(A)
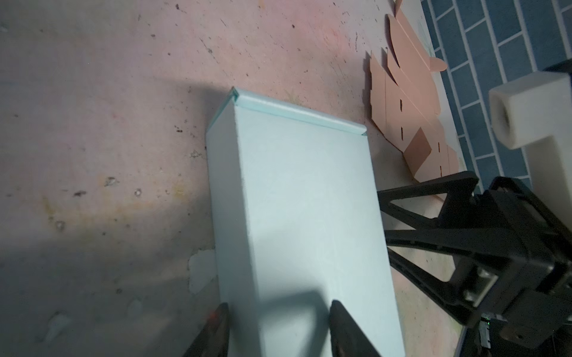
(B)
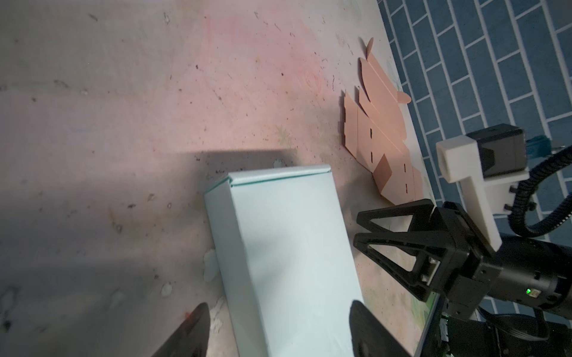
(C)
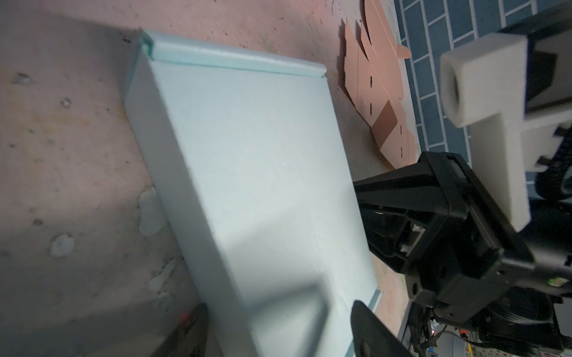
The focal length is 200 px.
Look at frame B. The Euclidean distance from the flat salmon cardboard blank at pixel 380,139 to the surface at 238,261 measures 36.6 cm.
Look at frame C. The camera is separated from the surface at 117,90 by 8.5 cm.
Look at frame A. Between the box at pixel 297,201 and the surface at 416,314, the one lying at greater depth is the surface at 416,314.
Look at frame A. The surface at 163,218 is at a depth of 9.9 cm.
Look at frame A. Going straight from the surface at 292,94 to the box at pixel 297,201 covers 10.8 cm.
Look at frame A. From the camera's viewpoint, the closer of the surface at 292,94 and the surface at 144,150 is the surface at 144,150.
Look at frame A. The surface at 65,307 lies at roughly 7.6 cm from the camera.
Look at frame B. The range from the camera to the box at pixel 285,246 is 13.1 cm.
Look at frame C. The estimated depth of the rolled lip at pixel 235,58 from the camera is 7.7 cm.
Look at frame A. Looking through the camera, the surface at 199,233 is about 10.8 cm away.
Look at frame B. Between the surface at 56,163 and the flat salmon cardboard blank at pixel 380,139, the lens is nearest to the surface at 56,163.
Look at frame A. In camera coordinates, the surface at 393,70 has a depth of 30.0 cm.
